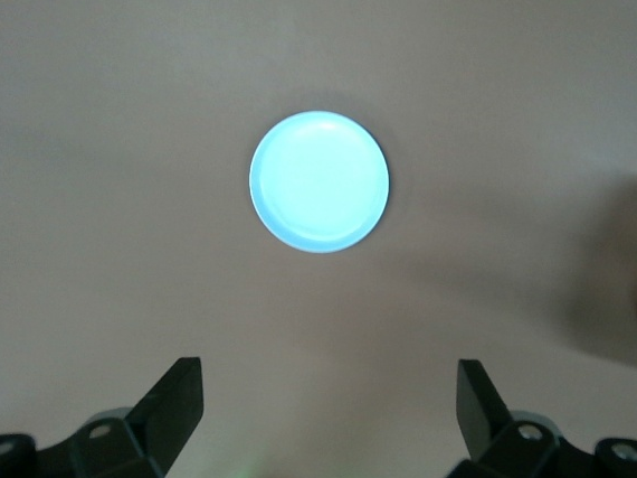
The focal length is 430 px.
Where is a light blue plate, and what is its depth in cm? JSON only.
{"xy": [320, 170], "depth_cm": 58.1}
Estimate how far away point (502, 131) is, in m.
0.559
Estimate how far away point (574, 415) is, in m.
0.634
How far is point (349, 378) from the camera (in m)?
0.649
